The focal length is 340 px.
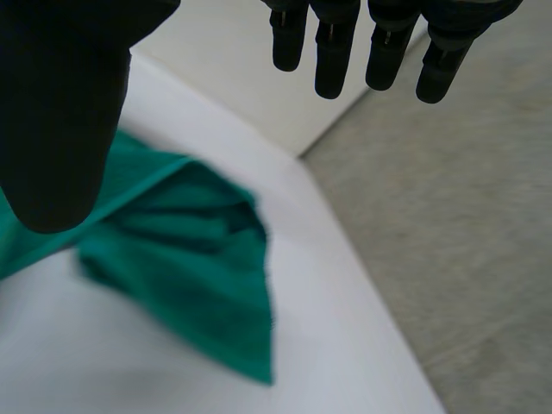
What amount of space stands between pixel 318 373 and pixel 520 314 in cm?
32.5

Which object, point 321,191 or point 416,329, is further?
point 321,191

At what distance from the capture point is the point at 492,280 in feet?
1.722

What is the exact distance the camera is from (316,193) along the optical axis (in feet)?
2.659

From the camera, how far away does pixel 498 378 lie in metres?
0.481

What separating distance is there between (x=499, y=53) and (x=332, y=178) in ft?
1.338

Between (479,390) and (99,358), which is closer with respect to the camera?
(99,358)

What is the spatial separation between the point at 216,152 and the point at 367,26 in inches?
16.39

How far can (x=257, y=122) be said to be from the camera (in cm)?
81.9

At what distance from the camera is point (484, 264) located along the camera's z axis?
538mm

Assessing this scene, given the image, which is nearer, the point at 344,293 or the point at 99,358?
the point at 99,358

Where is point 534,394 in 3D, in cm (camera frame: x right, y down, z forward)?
(34.8, 25.4, 45.0)

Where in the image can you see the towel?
[191,250]

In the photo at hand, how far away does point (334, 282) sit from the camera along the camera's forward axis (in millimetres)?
559

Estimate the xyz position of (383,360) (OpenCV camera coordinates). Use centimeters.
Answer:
(16.0, 22.8, 49.0)

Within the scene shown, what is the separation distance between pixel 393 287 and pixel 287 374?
0.351 meters

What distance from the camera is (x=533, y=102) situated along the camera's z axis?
566 millimetres

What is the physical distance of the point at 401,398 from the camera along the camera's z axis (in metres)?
0.458
